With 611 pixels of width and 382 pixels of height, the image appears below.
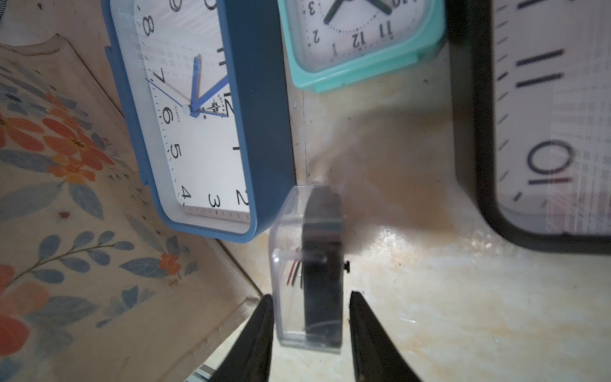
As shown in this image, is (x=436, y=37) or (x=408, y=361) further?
(x=408, y=361)

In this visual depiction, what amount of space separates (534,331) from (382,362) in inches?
4.09

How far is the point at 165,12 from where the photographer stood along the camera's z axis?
0.402ft

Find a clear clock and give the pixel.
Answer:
[310, 264]

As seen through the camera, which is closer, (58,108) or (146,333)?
(146,333)

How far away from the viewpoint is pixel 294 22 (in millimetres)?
95

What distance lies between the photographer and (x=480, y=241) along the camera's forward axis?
10.6 cm

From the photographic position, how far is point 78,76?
0.223 m

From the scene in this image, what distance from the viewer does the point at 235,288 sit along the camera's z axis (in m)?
0.192

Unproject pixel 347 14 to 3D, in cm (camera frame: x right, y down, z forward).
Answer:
(1.7, -6.8, 8.9)

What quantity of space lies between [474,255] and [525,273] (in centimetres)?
2.1

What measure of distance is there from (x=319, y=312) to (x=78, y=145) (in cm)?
21.7

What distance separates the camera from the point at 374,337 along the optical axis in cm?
6.8

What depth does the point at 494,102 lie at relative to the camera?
0.216 feet

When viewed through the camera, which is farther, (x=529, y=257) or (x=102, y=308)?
(x=102, y=308)

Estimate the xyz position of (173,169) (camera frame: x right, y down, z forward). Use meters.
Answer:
(-0.096, -0.013, 0.154)

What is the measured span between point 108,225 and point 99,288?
3.9 centimetres

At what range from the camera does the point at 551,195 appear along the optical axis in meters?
0.065
